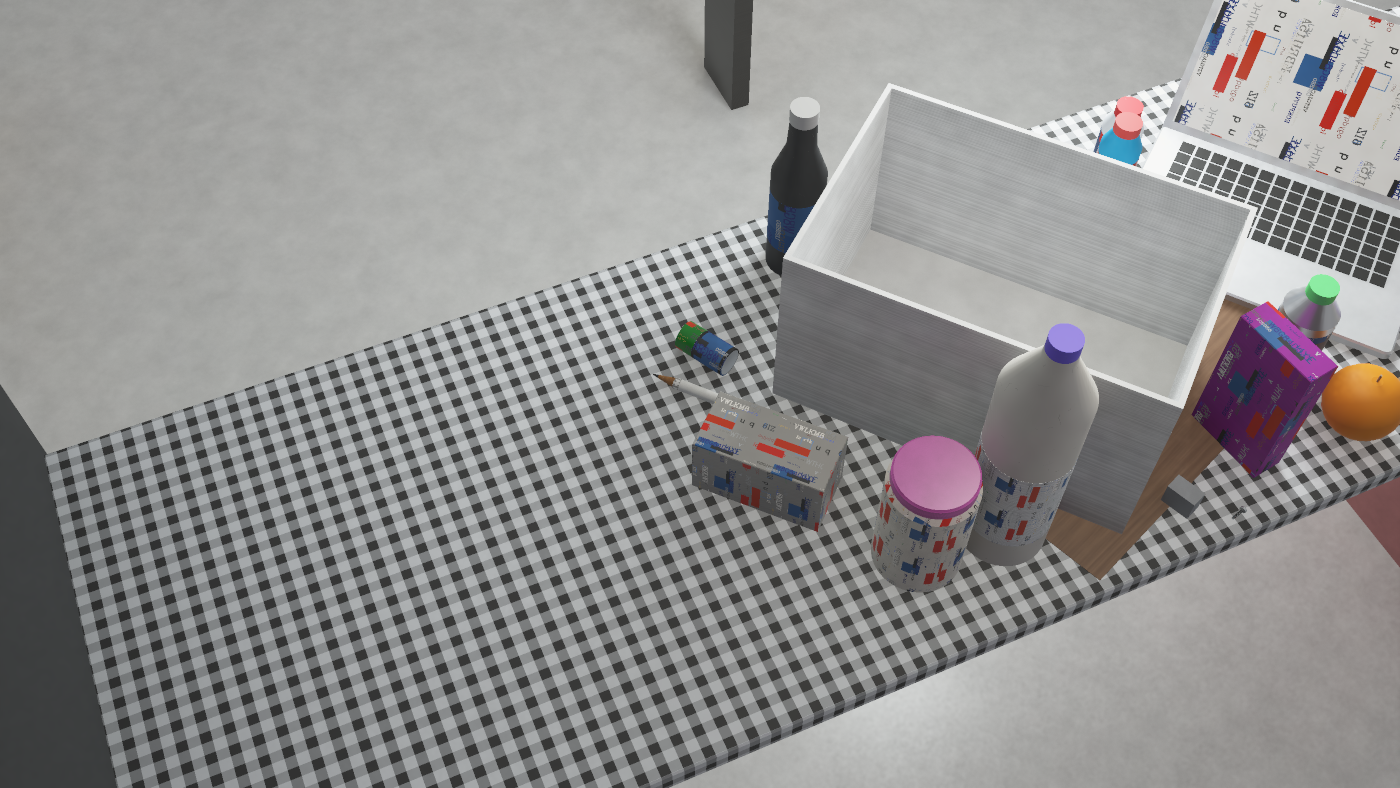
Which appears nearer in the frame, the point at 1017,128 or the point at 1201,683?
the point at 1017,128

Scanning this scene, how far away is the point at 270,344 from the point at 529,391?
136.9 centimetres

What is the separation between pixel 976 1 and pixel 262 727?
253.3 centimetres

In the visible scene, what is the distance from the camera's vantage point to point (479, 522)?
145.3cm

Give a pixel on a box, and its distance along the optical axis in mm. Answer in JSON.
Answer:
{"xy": [1263, 388], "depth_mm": 1410}

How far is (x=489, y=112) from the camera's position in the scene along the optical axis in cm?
310.9

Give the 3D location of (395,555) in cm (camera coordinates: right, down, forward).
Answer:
(-29.7, 15.8, 143.2)

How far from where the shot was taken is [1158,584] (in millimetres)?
2478

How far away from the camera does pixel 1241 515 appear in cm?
146.2

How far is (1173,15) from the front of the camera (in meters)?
3.295

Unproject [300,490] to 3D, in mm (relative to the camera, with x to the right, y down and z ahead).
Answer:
(-401, 97, 1473)

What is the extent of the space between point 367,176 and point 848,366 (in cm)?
181.2

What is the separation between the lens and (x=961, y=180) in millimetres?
1546

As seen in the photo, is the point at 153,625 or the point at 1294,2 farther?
the point at 1294,2

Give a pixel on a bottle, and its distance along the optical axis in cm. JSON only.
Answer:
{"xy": [794, 181], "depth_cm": 151.3}

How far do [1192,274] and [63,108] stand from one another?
250.4 centimetres

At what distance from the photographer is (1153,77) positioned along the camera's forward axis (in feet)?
10.433

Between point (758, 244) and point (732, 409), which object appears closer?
point (732, 409)

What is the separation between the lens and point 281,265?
9.405ft
